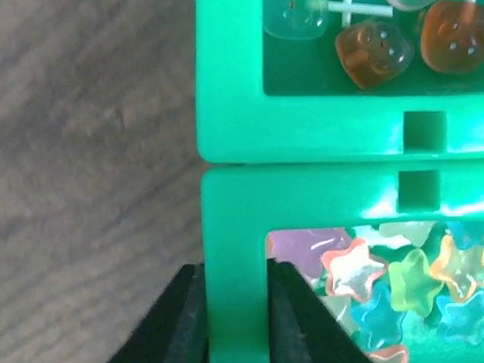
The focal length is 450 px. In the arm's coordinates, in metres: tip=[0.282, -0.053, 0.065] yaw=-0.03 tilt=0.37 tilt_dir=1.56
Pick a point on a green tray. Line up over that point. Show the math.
Green tray: pixel (279, 103)
Where the gripper would land: (239, 289)
Offset right in the image ≈ 0.007 m
Offset up in the image ≈ 0.039 m
Image right, in the arm's axes = (cos(yaw), sin(yaw)) = (cos(-0.03), sin(-0.03)) = (1.000, -0.030)
Image up, in the arm's axes = (-sin(yaw), cos(yaw)) = (0.030, 1.000)
Move = offset right × image right + offset up × image up = 0.007 × (1.000, -0.030) + 0.039 × (0.030, 1.000) = (0.008, 0.039) m
Goal = tip + move = (0.282, -0.053) + (0.008, 0.039) = (0.290, -0.014) m
Length of the move = √(0.008² + 0.039²) = 0.040 m
Lined up to begin with (within 0.02 m)? 0.040 ≥ 0.02, so no
